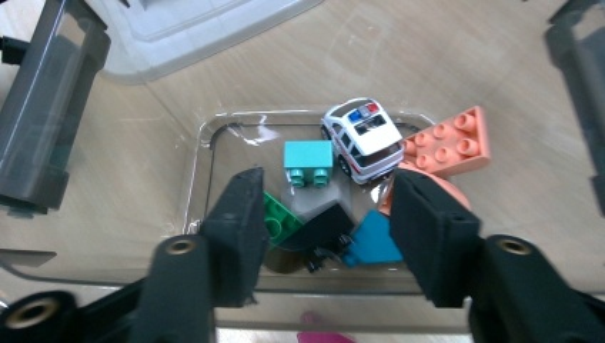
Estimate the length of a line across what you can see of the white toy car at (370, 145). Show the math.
Real size ≈ 5.9 cm
Edges: (348, 100), (384, 175)
Size in the image = √((384 − 348)² + (175 − 100)²) = 83 px
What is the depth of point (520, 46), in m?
0.27
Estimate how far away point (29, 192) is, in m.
0.12
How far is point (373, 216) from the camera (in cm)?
19.7
